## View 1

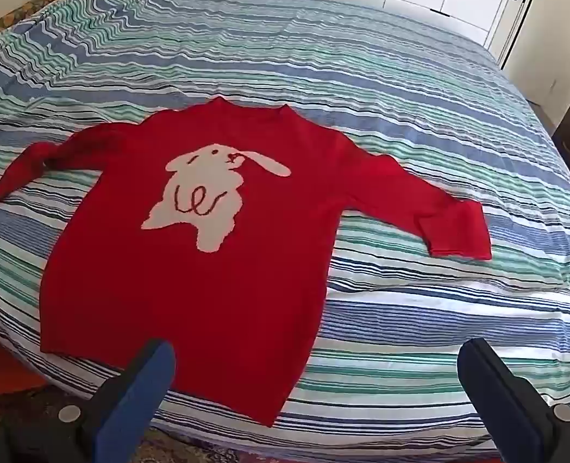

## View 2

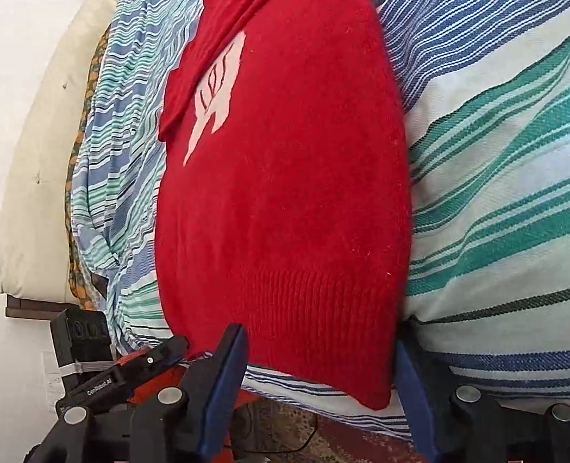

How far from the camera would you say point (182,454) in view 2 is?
Maybe 2.3 in.

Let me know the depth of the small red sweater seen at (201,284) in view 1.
Roughly 14.0 in from the viewpoint.

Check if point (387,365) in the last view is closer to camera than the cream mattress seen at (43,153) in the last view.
yes

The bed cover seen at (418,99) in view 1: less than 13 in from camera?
no

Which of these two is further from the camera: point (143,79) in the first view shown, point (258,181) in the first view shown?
Looks like point (143,79) in the first view shown.

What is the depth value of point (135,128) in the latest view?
32.4 in, roughly.

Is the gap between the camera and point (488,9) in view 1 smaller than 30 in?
no

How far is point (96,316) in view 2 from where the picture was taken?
Roughly 13.4 in.

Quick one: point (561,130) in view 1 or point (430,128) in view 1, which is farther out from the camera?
Point (561,130) in view 1 is farther.

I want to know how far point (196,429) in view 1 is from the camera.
Estimated at 11.2 in.

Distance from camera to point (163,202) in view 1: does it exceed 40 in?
no

